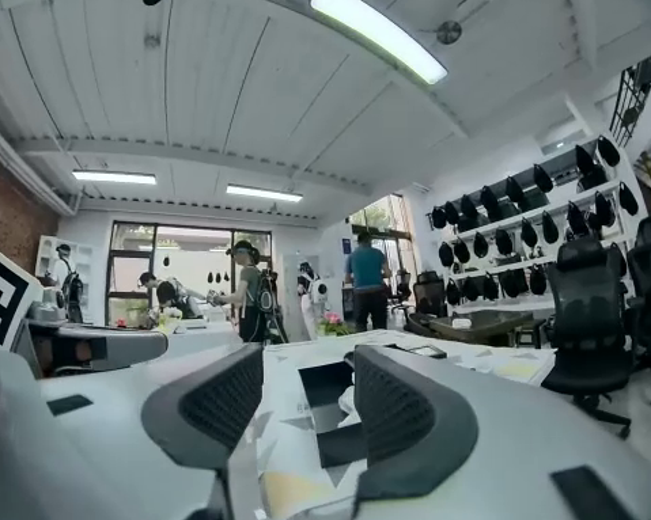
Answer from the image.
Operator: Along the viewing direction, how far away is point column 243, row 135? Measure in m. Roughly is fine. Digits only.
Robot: 2.0
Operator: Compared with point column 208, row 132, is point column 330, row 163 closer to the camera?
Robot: no
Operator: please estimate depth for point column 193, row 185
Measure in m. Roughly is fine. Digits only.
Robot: 2.8
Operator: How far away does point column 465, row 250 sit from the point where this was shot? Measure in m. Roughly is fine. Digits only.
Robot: 1.9
